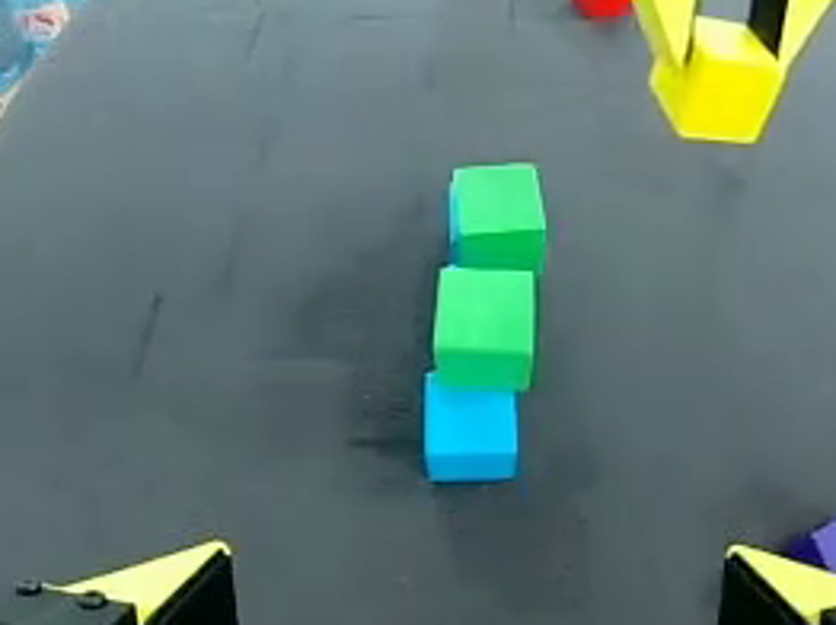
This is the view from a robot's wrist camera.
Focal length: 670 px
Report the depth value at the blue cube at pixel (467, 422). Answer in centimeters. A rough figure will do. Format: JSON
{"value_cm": 22}

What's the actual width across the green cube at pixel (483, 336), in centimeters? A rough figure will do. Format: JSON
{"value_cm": 3}

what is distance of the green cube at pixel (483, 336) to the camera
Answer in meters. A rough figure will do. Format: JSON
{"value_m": 0.20}

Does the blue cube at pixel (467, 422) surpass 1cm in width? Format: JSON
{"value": true}

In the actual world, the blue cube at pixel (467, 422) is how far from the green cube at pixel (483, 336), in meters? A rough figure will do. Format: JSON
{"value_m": 0.03}

